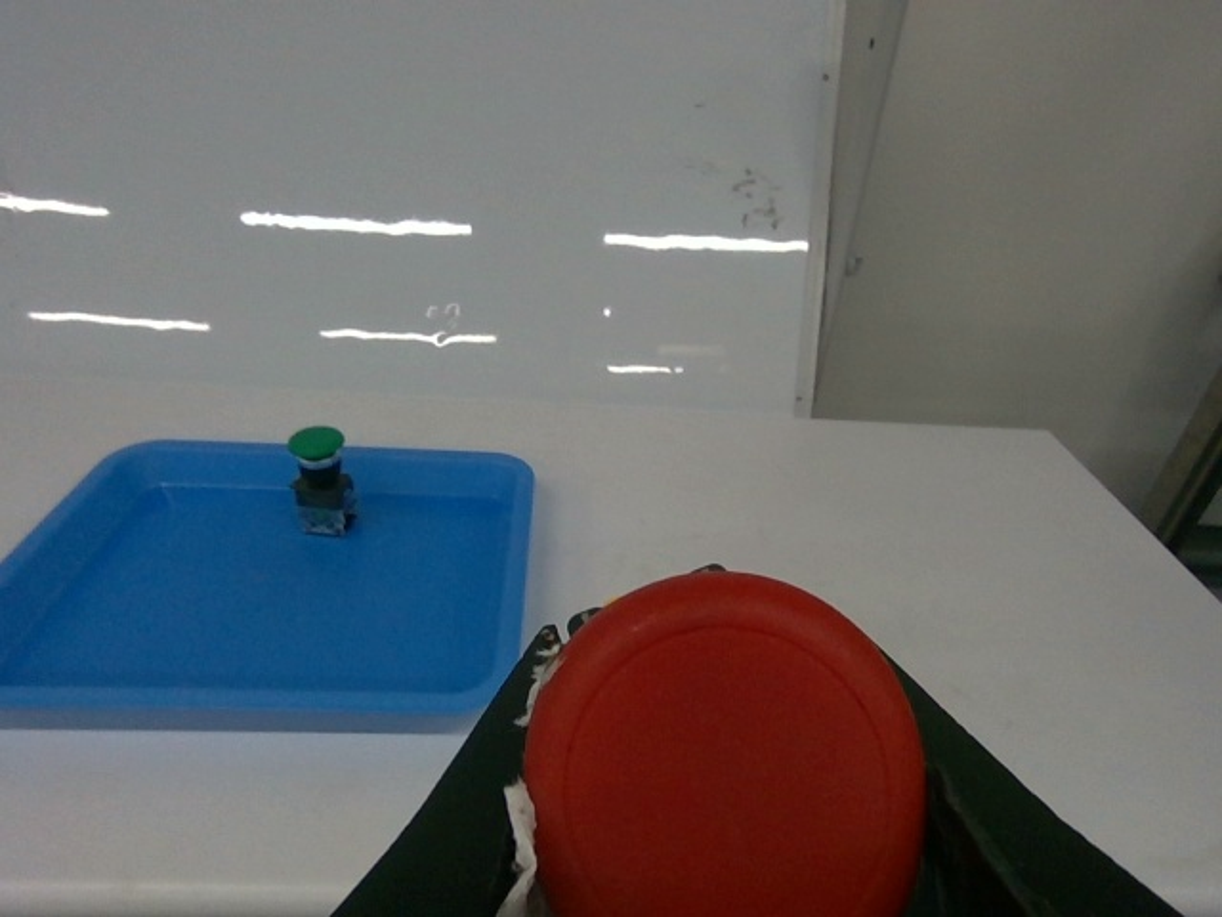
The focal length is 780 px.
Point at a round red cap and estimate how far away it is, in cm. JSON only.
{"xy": [728, 765], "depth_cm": 6.6}
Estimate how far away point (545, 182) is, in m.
0.74
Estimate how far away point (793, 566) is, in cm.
59.8
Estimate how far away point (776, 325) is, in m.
0.79
